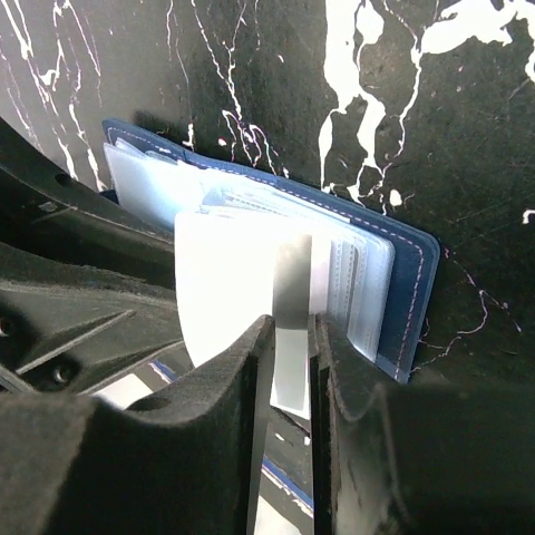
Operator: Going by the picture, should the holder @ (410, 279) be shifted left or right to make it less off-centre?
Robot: left
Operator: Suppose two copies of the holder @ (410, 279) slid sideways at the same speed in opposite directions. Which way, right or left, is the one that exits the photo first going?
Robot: right
